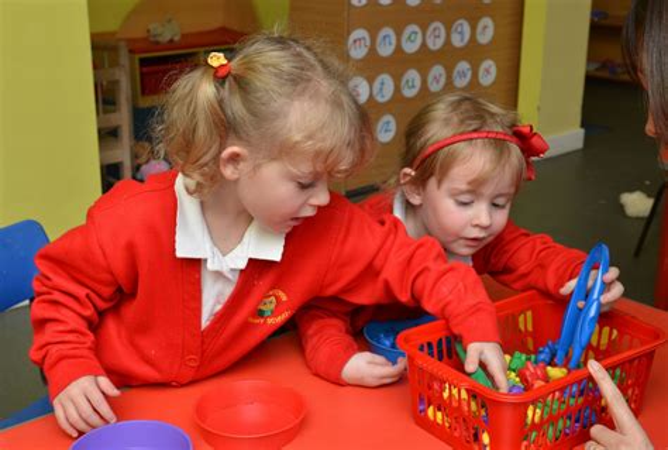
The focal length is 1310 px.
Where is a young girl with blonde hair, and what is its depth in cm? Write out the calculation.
Position in the image: (230, 237)
Edges: (31, 351), (369, 153)
Size in the image = sqrt((369 - 31)^2 + (351 - 153)^2) = 392 px
Actual size ≈ 41.8 cm
Distance = focal length * actual size / size in the image = 1310 * 41.8 / 392 = 139.7 cm
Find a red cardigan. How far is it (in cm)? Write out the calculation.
Position in the image: (161, 291)
Edges: (34, 303), (469, 270)
Size in the image = sqrt((469 - 34)^2 + (303 - 270)^2) = 436 px
Actual size ≈ 47.1 cm
Distance = focal length * actual size / size in the image = 1310 * 47.1 / 436 = 141.5 cm
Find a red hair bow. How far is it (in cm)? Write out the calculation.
Position in the image: (530, 146)
Edges: (524, 126), (534, 177)
Size in the image = sqrt((534 - 524)^2 + (177 - 126)^2) = 52 px
Actual size ≈ 6.1 cm
Distance = focal length * actual size / size in the image = 1310 * 6.1 / 52 = 153.7 cm
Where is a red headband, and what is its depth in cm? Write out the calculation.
Position in the image: (516, 138)
Edges: (417, 157), (547, 144)
Size in the image = sqrt((547 - 417)^2 + (157 - 144)^2) = 131 px
Actual size ≈ 15.3 cm
Distance = focal length * actual size / size in the image = 1310 * 15.3 / 131 = 153.0 cm
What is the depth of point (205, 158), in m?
1.373
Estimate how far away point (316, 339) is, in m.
1.454
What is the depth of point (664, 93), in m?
1.387
